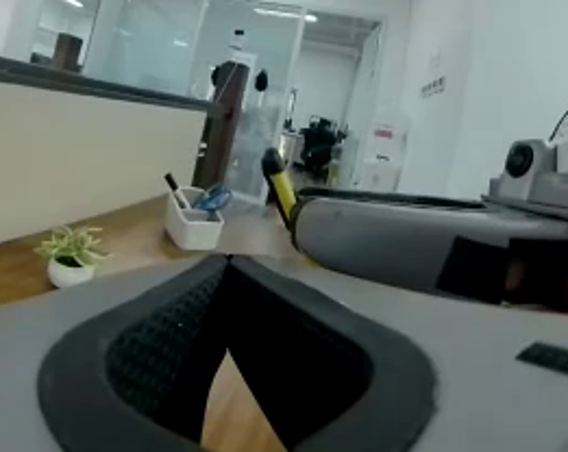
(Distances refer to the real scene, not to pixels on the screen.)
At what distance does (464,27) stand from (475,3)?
6.70 inches

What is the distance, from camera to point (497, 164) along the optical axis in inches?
61.98

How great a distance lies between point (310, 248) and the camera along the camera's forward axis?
0.128 m

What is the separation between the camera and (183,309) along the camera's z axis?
0.308 feet

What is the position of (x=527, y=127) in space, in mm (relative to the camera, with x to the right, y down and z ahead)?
(1264, -397, 1500)

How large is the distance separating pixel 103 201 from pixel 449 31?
7.228ft

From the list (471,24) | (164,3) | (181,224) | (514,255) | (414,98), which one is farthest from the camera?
(164,3)

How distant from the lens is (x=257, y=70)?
11.203 feet

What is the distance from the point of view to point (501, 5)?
1353 mm

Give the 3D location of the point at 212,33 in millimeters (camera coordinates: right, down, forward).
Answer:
(-817, -2228, 3325)

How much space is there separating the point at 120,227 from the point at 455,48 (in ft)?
6.536

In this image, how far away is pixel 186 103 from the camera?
1008mm

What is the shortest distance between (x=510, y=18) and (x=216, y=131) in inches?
67.58

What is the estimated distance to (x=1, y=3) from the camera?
5.930 feet

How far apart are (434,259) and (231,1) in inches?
155.78

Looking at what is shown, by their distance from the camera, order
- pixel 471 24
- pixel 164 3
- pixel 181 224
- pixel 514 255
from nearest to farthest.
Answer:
1. pixel 514 255
2. pixel 181 224
3. pixel 471 24
4. pixel 164 3

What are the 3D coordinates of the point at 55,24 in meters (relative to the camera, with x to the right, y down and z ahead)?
(-2.568, -2.074, 2.611)

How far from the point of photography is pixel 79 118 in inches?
21.06

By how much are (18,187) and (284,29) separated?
3.564 meters

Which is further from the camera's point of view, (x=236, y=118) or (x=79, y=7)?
(x=79, y=7)

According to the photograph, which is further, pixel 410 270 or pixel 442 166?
pixel 442 166

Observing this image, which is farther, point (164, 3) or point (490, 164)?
point (164, 3)

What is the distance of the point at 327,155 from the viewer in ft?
14.616
